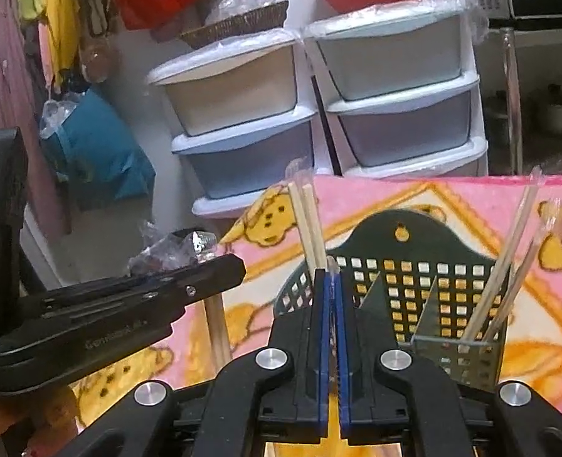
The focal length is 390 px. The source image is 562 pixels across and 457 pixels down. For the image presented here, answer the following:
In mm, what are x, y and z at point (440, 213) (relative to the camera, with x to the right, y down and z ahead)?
(236, -19, 537)

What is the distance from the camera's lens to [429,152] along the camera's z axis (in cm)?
80.7

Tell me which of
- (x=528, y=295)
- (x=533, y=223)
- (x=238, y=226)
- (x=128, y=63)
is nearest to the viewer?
(x=528, y=295)

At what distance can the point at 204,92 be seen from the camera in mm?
783

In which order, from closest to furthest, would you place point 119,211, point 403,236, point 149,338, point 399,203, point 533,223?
point 149,338 < point 403,236 < point 533,223 < point 399,203 < point 119,211

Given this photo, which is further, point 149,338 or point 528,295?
point 528,295

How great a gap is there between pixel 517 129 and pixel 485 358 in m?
0.662

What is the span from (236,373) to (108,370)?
466mm

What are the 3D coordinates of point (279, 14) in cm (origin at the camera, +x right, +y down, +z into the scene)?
(-1.4, -45.8, 73.9)

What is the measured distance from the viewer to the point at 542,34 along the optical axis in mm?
577

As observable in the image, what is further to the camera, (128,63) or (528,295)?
(128,63)

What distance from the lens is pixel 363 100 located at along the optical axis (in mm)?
743

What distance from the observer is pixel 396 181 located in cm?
66.6

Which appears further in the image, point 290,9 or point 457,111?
point 290,9

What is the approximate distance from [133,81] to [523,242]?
43.57 inches

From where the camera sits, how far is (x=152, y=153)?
1190mm

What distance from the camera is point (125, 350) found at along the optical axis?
13.0 cm

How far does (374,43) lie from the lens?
0.671m

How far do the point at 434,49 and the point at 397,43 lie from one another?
0.081 metres

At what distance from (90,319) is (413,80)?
0.752 meters

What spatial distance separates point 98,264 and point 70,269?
16.2 cm

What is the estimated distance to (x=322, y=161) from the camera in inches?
34.72

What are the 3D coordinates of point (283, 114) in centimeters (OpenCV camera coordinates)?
(0.3, -24.3, 80.2)
